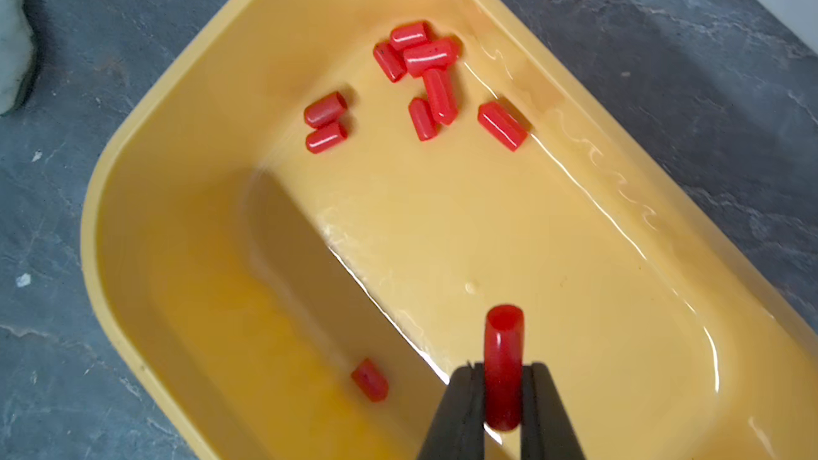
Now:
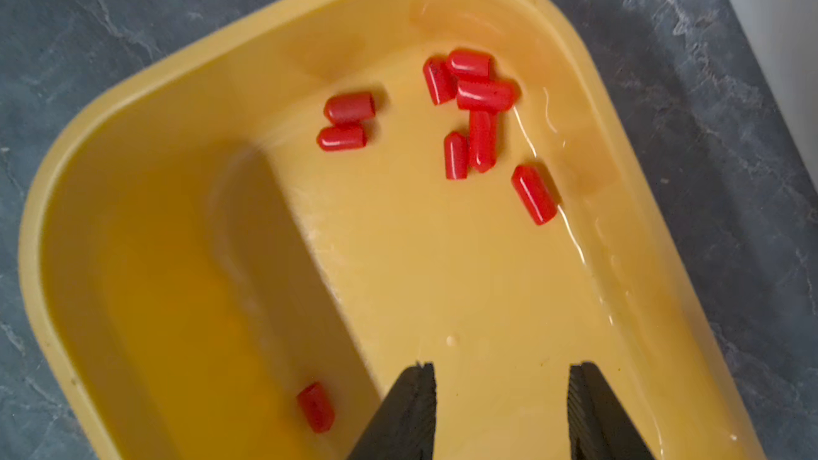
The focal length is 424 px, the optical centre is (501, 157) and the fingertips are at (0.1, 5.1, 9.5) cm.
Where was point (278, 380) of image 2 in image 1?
[332, 364]
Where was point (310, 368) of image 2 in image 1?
[356, 347]
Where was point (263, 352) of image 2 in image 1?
[312, 342]
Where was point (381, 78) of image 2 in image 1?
[344, 77]
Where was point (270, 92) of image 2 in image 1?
[258, 119]
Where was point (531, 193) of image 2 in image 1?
[499, 125]
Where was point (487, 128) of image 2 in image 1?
[440, 84]
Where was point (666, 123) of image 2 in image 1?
[609, 20]
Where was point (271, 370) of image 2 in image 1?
[324, 356]
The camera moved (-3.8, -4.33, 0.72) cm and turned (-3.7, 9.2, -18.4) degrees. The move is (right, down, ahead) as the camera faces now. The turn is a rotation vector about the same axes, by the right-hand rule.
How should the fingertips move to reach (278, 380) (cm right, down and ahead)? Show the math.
Same point in image 1: (332, 364)
Lens distortion: small
Corrected for the turn = (332, 364) rotated by (3.7, -9.2, 18.4) degrees = (195, 270)
Parallax in y = 270 - 380 = -110 px
Pixels from centre = 270 - 157 = 113 px
Depth = (focal length * move down - pixels from centre * move ahead) / parallax = (424 * (-4.33) - 113 * 0.72) / (-110) = (-1835.92 - 81.36) / (-110) = -1917.28 / (-110) = 17.4 cm
Right of the camera ≈ -9.1 cm
Down from the camera ≈ 8.6 cm
From the fingertips = (right, down, depth) - fingertips = (-9.1, 8.6, 17.4) - (0.1, 5.1, 9.5) = (-9.2, 3.5, 7.9) cm
Between the fingers? no
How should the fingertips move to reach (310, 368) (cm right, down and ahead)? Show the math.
Same point in image 1: (356, 347)
Lens distortion: small
Corrected for the turn = (356, 347) rotated by (3.7, -9.2, 18.4) degrees = (227, 260)
Parallax in y = 260 - 368 = -108 px
Pixels from centre = 260 - 157 = 103 px
Depth = (focal length * move down - pixels from centre * move ahead) / parallax = (424 * (-4.33) - 103 * 0.72) / (-108) = (-1835.92 - 74.16) / (-108) = -1910.08 / (-108) = 17.7 cm
Right of the camera ≈ -8.0 cm
Down from the camera ≈ 8.2 cm
From the fingertips = (right, down, depth) - fingertips = (-8.0, 8.2, 17.7) - (0.1, 5.1, 9.5) = (-8.1, 3.1, 8.2) cm
Between the fingers? no
